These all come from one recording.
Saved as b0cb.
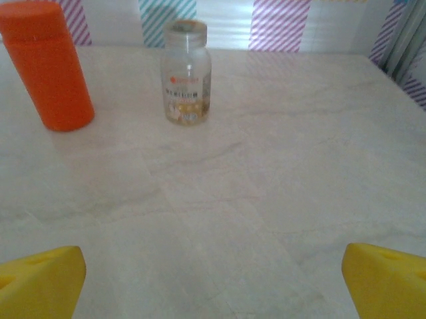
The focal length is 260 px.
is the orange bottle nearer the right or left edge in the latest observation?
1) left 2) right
1)
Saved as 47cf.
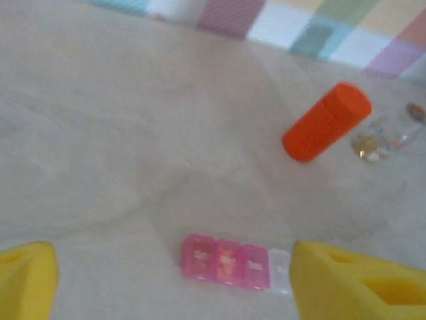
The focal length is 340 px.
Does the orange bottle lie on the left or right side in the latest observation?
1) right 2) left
1)
